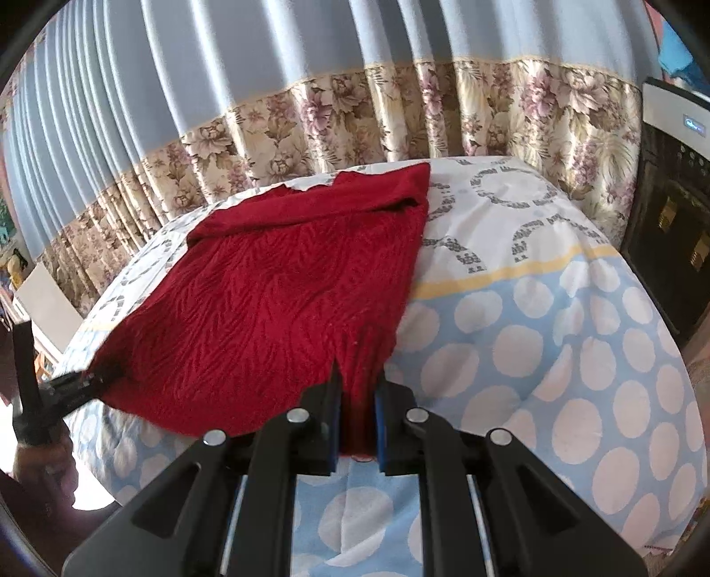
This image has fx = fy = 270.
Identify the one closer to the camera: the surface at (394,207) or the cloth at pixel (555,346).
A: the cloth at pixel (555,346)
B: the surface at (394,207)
A
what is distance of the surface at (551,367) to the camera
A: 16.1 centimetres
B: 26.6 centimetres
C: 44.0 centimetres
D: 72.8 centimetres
A
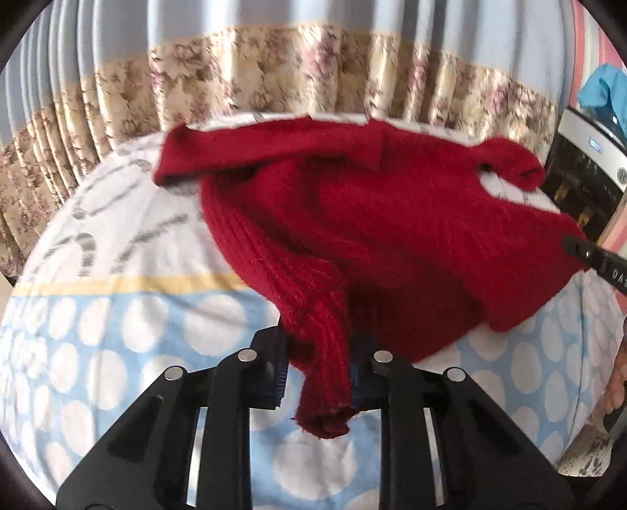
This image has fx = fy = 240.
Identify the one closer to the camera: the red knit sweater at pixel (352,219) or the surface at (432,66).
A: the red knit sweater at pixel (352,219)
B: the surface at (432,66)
A
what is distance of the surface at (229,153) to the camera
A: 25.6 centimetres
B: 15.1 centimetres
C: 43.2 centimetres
A
